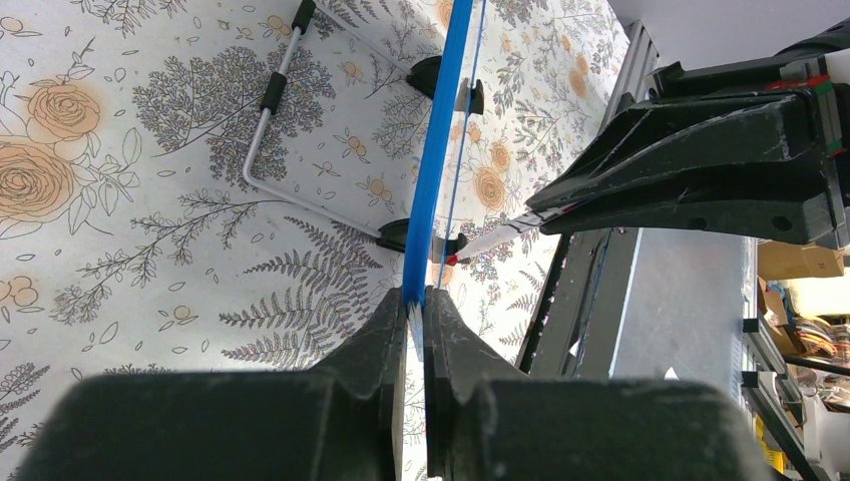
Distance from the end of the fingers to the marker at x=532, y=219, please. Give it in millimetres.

117 mm

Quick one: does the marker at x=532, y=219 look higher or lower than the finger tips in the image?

higher

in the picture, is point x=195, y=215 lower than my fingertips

no

